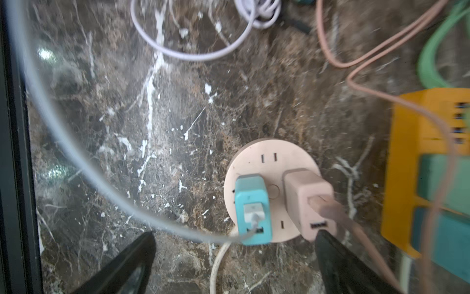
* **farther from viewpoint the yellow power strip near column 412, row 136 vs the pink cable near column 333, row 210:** the yellow power strip
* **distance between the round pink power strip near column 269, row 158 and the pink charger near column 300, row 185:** 47 millimetres
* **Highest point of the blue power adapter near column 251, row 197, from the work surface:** 84 millimetres
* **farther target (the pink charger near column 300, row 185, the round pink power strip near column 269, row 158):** the round pink power strip
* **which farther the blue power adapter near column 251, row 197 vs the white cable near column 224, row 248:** the white cable
